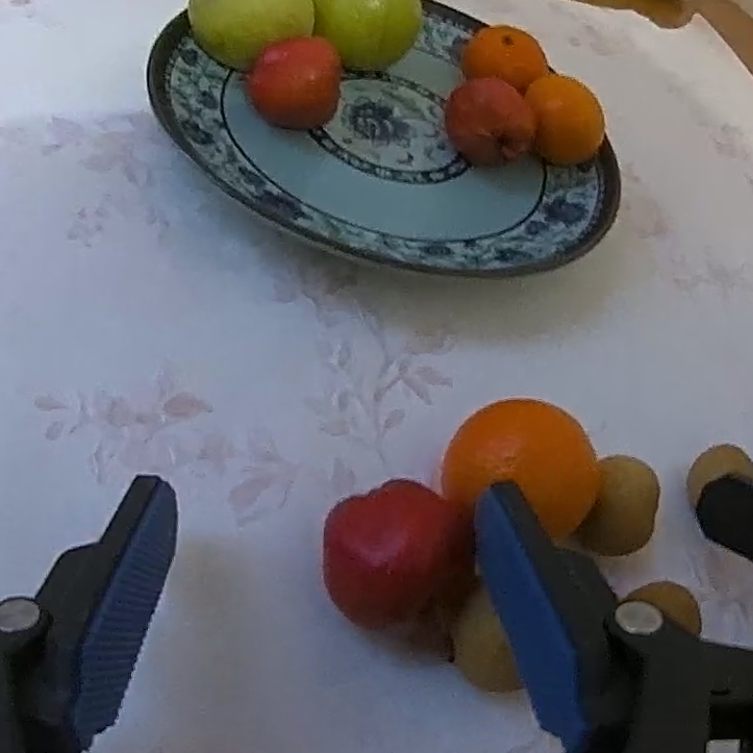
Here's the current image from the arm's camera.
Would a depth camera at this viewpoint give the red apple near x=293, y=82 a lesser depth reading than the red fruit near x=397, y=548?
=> no
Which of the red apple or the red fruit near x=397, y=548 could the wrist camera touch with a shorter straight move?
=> the red fruit
